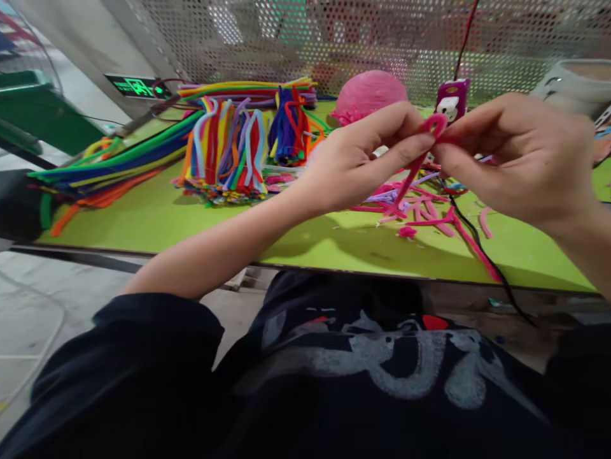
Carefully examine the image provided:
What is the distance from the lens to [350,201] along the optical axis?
15.2 centimetres

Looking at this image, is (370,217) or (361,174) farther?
(370,217)

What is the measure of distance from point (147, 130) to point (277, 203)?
51.4 centimetres

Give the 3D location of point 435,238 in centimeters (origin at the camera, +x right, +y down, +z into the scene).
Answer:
(18.3, 1.7, 25.3)

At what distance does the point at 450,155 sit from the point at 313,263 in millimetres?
200

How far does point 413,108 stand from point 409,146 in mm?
29

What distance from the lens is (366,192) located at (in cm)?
14.3

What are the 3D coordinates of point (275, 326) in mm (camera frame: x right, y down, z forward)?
(-40, 184, 297)

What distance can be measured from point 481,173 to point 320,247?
0.195m

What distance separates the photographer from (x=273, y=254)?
0.267 m

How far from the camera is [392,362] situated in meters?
0.168

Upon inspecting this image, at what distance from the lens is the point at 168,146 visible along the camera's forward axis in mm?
396

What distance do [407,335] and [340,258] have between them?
0.420 ft

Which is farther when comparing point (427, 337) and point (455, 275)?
point (455, 275)

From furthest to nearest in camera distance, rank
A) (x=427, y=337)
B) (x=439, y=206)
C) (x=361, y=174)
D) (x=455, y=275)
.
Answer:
(x=439, y=206)
(x=455, y=275)
(x=427, y=337)
(x=361, y=174)

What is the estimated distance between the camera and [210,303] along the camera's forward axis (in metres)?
0.967

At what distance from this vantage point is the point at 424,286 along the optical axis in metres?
0.462

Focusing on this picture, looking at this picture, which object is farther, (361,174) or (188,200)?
(188,200)

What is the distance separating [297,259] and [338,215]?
0.107 m

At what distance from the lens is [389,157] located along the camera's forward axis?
0.132 meters

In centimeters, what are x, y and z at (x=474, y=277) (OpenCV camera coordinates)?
(20.8, 7.9, 21.2)

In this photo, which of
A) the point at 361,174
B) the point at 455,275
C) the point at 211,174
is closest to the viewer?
the point at 361,174

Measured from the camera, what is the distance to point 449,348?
0.173 m
